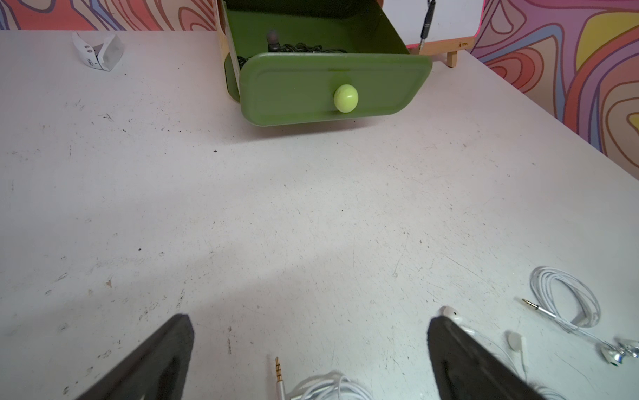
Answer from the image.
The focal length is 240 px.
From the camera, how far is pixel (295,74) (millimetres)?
roughly 196 mm
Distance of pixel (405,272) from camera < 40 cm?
yes
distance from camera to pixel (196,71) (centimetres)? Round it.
roughly 36 cm
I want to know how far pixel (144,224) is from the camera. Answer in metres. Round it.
roughly 0.22 m
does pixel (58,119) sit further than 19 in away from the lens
no
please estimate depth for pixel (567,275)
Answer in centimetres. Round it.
roughly 29 cm
